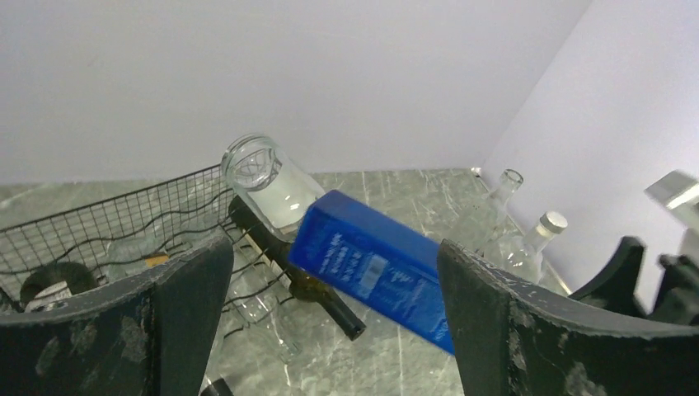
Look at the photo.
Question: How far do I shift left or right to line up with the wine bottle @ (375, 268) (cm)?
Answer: It comes to 3 centimeters right.

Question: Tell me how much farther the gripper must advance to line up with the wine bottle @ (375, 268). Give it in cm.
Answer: Estimated 5 centimeters.

